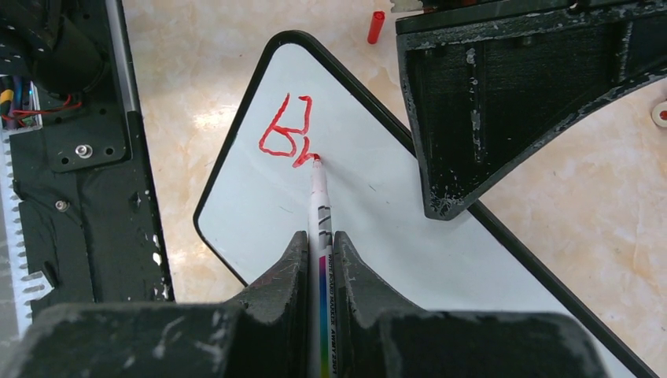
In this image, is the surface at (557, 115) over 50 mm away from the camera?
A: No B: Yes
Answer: B: Yes
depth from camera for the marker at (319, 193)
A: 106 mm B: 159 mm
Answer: B: 159 mm
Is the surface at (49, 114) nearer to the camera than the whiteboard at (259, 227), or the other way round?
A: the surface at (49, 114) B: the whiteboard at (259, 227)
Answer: B: the whiteboard at (259, 227)
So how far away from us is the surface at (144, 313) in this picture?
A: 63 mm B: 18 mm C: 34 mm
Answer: C: 34 mm
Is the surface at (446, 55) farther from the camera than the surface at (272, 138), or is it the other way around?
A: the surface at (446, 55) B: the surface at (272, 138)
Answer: B: the surface at (272, 138)
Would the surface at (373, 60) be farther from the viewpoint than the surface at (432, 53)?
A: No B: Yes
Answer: B: Yes
